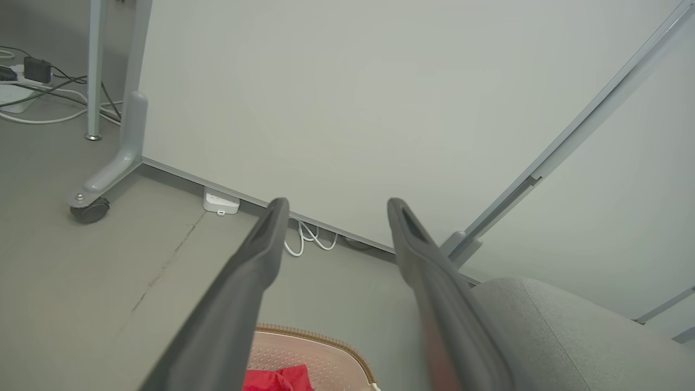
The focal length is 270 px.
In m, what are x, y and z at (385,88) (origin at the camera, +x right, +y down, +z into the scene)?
(0.085, -0.221, 0.594)

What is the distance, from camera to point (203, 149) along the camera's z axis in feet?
2.16

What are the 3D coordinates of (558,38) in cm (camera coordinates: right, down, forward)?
(45.1, -31.6, 54.8)

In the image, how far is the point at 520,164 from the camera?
2.355ft

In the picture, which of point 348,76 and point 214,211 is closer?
point 348,76

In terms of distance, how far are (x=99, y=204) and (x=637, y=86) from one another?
4.113ft

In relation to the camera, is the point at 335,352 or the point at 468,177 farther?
the point at 468,177

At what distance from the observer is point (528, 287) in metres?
0.56

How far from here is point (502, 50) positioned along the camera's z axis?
1.835 ft

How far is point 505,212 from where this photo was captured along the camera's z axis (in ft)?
2.64

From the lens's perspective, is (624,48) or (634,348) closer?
(634,348)

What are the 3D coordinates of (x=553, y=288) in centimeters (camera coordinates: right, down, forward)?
(46.8, 23.1, 58.7)

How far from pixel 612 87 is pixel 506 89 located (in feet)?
0.88

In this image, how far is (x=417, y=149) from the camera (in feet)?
2.23

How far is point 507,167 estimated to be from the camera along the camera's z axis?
2.368ft

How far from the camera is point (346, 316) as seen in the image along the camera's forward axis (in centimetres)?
68.4

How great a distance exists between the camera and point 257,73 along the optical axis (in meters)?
0.57

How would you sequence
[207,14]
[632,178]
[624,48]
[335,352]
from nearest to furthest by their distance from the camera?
[335,352] → [207,14] → [624,48] → [632,178]

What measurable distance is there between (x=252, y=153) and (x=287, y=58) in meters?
0.25

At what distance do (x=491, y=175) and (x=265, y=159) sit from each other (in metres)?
0.61

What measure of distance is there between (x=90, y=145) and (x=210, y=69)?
463 millimetres

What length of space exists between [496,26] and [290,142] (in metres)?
0.51

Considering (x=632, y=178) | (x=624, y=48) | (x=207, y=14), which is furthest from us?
(x=632, y=178)
